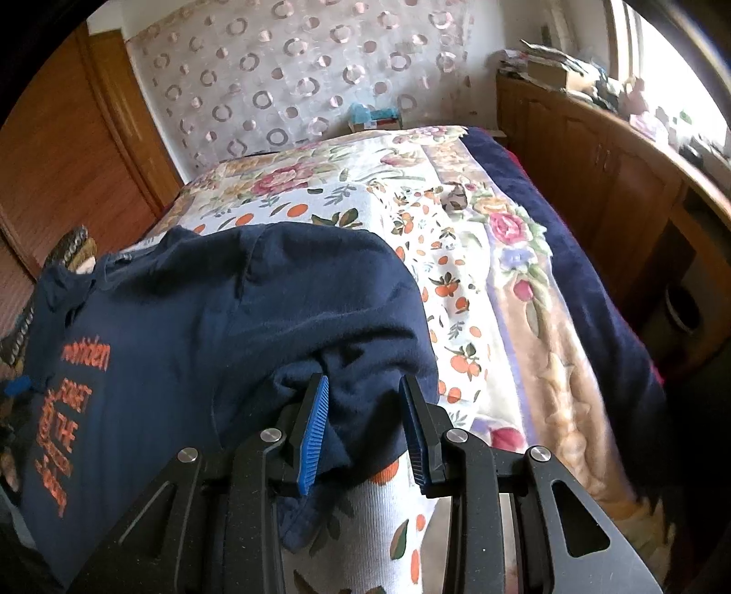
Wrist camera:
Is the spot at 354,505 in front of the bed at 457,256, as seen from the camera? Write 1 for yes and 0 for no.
1
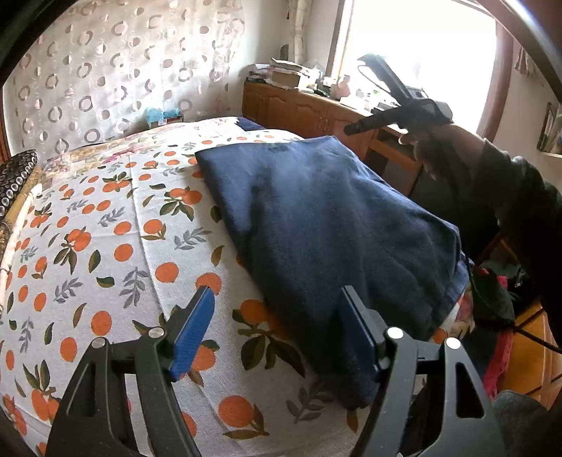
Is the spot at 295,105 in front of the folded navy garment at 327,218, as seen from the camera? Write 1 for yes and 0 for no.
0
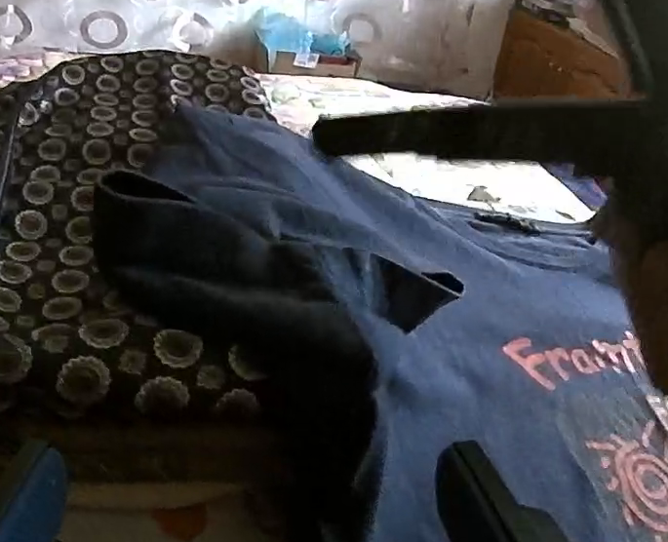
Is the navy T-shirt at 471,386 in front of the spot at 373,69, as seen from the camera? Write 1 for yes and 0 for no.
1
